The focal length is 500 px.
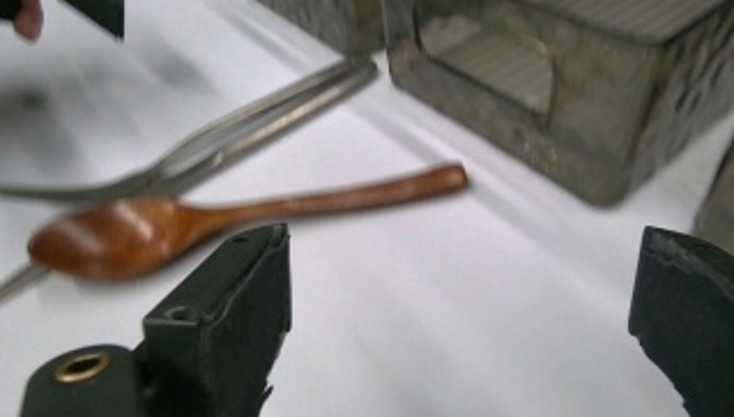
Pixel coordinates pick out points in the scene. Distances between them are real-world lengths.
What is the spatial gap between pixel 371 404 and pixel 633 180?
13.6cm

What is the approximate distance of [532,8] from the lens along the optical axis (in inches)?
6.84

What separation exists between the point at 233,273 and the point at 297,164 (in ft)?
0.590

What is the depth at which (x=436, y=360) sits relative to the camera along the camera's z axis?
0.554 feet

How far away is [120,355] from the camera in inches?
2.61

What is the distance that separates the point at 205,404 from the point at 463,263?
141 mm

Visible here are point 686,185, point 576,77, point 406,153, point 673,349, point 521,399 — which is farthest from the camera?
point 406,153

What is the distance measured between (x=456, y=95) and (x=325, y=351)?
0.448 feet

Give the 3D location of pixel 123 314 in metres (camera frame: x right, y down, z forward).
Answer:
(-0.096, 0.042, 0.207)

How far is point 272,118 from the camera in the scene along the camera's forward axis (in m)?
0.280

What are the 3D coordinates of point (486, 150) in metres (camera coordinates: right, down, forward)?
(0.058, -0.028, 0.238)

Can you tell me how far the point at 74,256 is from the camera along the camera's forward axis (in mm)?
210

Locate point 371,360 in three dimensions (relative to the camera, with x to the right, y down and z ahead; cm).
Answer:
(0.2, 5.3, 17.3)

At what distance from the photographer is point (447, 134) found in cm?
25.1

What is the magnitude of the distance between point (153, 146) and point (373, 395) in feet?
0.636

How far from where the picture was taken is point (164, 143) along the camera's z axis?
0.284 metres

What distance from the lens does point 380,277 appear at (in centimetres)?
19.8

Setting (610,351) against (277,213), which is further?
(277,213)

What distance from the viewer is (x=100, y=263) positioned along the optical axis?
21.0 centimetres

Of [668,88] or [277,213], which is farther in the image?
[277,213]

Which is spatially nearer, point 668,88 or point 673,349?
point 673,349

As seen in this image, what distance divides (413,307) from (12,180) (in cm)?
23.1

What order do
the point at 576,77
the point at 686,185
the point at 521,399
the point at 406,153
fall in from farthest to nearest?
the point at 406,153
the point at 686,185
the point at 576,77
the point at 521,399
